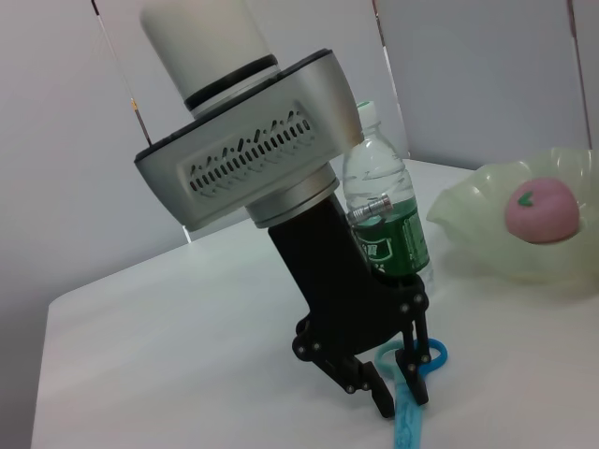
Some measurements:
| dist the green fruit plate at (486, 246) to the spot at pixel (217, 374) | 0.261 meters |
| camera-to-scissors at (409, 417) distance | 0.363 meters |
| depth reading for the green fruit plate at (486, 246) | 0.502 meters |
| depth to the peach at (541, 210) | 0.524 meters |
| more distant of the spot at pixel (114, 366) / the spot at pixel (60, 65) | the spot at pixel (60, 65) |
